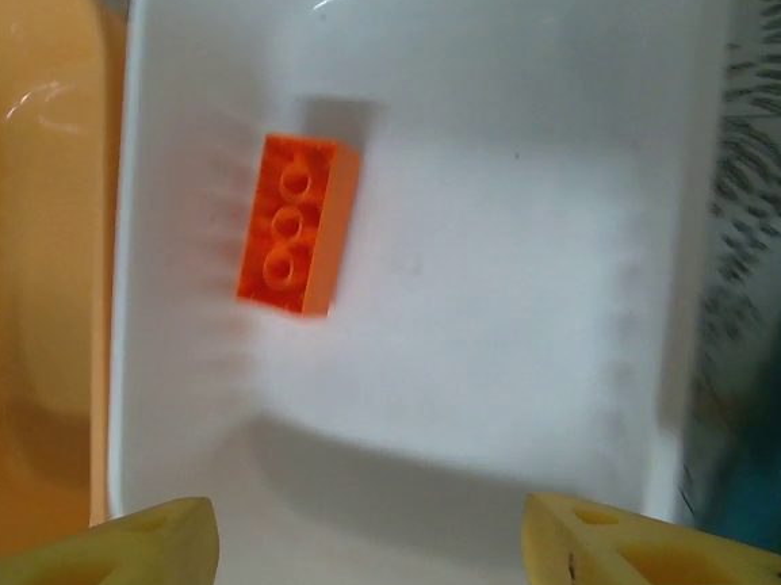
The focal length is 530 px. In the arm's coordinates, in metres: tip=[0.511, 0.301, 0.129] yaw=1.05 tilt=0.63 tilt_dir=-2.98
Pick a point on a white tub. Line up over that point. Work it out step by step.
White tub: at (535, 264)
Going straight down, the gripper lands at: (488, 424)
Error right in the picture ≈ 0.018 m
Error up in the picture ≈ 0.055 m
Picture right, in the arm's axes = (cos(yaw), sin(yaw)) = (cos(1.05), sin(1.05)) = (0.498, 0.867)
Picture up, in the arm's axes = (-sin(yaw), cos(yaw)) = (-0.867, 0.498)
Move = error right × picture right + error up × picture up = 0.018 × (0.498, 0.867) + 0.055 × (-0.867, 0.498) = (-0.039, 0.043) m
Goal = tip + move = (0.511, 0.301) + (-0.039, 0.043) = (0.472, 0.344) m
Distance to move = √((-0.039)² + 0.043²) = 0.058 m
Lined up before moving (within 0.02 m)? 0.058 ≥ 0.02, so no
